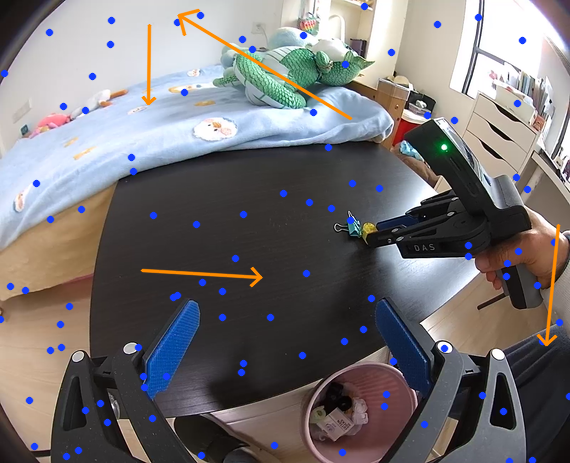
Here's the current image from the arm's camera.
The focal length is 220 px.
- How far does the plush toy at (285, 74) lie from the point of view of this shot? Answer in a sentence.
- The picture puts the plush toy at (285, 74) at a depth of 40.7 centimetres.
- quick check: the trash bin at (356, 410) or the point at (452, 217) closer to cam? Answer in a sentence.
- Looking at the trash bin at (356, 410) and the point at (452, 217), the camera sits closer to the point at (452, 217).
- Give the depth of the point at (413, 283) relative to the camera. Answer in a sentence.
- The depth of the point at (413, 283) is 22.7 centimetres.
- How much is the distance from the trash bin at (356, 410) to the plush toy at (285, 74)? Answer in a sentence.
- Taking depth into account, the trash bin at (356, 410) and the plush toy at (285, 74) are 80.0 centimetres apart.
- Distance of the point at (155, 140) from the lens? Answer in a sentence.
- The point at (155, 140) sits 33.1 centimetres from the camera.
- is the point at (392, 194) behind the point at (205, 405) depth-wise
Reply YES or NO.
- YES.
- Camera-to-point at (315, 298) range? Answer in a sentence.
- Measured from the camera, the point at (315, 298) is 20.9 centimetres away.
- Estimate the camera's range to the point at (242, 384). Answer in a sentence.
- The distance from the camera to the point at (242, 384) is 15.0 centimetres.
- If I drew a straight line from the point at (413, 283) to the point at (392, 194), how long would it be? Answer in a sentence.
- Measured in 3D, the distance from the point at (413, 283) to the point at (392, 194) is 17.2 centimetres.
